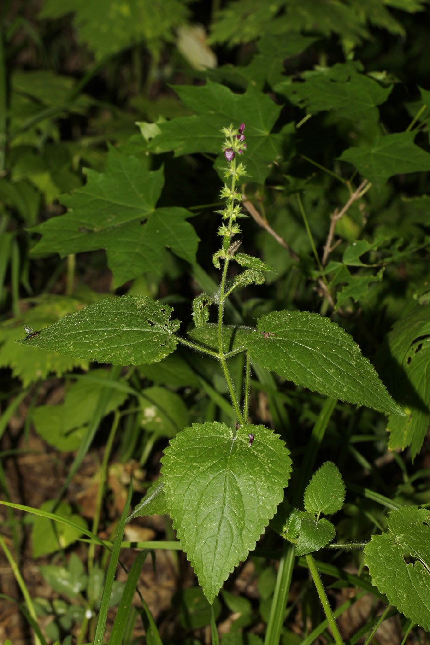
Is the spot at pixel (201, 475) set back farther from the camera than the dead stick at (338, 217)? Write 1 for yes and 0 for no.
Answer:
0
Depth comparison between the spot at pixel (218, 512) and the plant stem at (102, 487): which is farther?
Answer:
plant stem at (102, 487)
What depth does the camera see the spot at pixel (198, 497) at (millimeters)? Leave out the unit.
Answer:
276
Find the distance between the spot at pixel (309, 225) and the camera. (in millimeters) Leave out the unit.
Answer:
511
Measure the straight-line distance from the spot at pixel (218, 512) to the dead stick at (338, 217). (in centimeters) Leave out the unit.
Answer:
23
